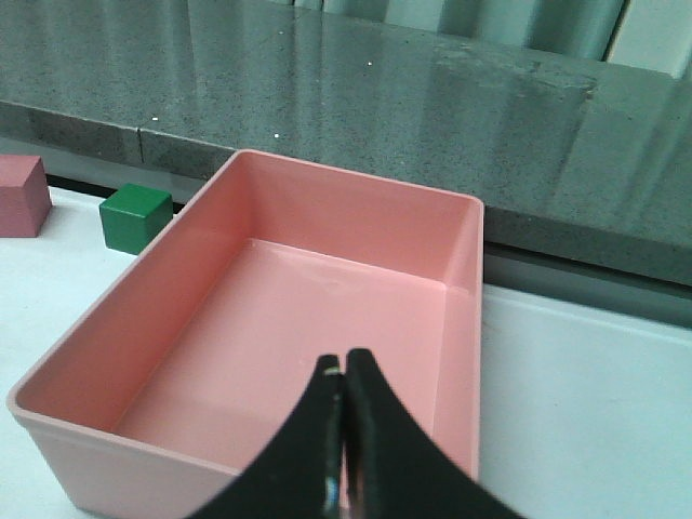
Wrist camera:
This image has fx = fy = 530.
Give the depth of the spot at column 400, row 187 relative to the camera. around 50.0 cm
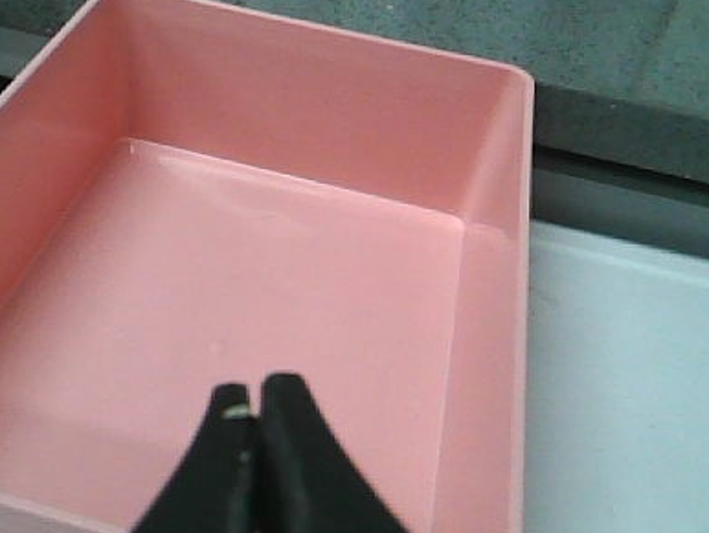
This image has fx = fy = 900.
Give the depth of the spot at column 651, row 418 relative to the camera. around 46.7 cm
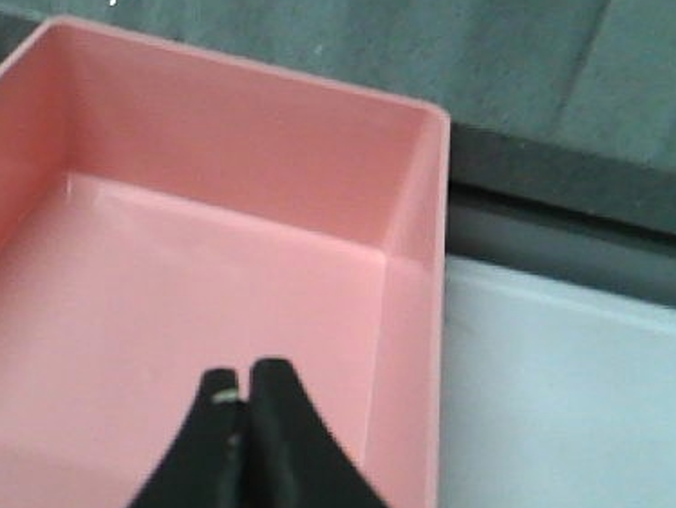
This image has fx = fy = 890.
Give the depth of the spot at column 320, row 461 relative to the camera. around 9.0 cm
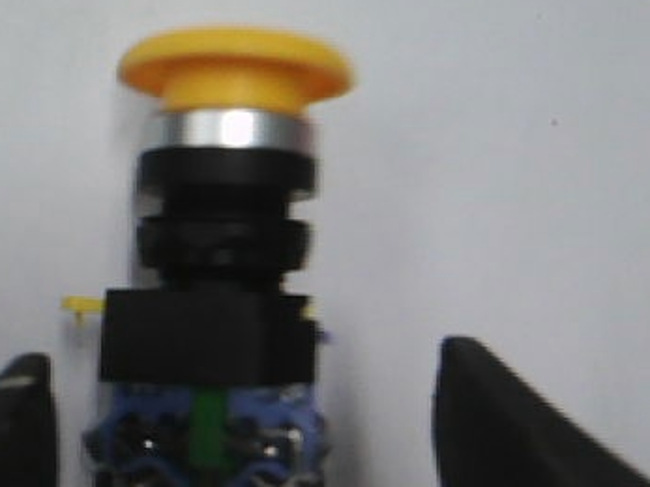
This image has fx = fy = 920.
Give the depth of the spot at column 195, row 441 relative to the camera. around 12.8 cm
